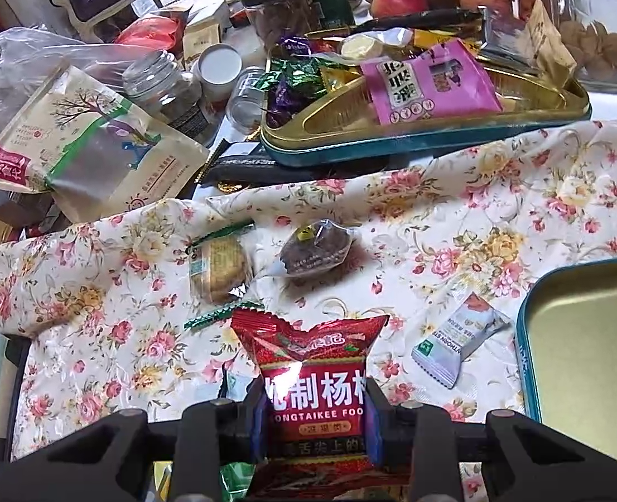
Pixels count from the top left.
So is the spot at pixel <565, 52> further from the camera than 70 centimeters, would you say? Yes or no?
No.
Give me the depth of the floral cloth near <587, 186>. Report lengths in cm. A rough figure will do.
Approx. 29 centimeters.
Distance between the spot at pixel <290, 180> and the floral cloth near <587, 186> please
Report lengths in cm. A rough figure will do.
Approx. 26 centimeters.
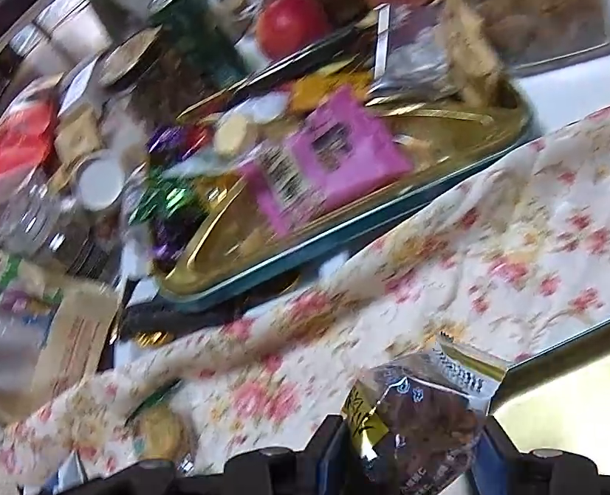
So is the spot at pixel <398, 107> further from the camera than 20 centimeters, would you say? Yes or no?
Yes.
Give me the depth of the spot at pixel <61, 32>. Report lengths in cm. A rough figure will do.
Approx. 251 centimeters.
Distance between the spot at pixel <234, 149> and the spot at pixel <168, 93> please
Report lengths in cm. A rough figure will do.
Approx. 16 centimeters.
